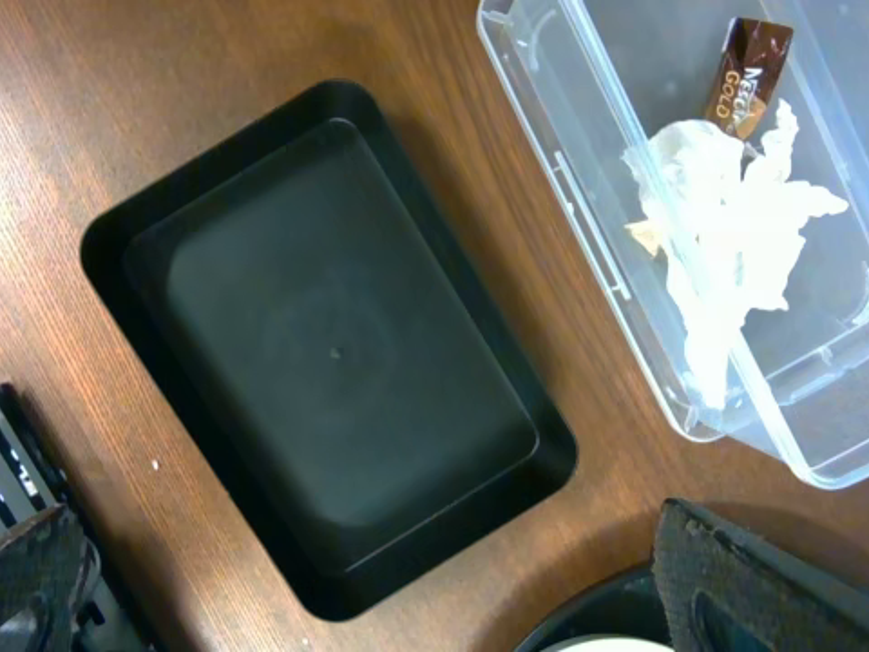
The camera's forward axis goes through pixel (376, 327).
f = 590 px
Relative to the gripper's fingertips, what are the x, y and z of the brown wrapper? Camera axes x right, y down, z forward; units metres.
[0.234, -0.206, 0.259]

